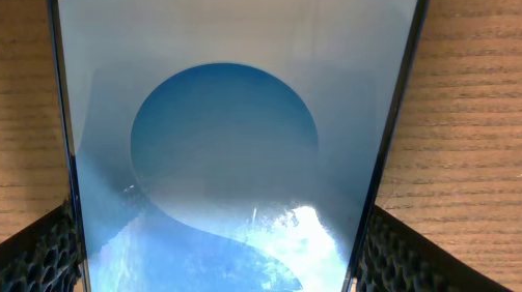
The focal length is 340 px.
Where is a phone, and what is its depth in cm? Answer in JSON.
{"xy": [237, 24], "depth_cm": 7.0}
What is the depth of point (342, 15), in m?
0.069
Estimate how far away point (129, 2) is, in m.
0.068
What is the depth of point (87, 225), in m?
0.089
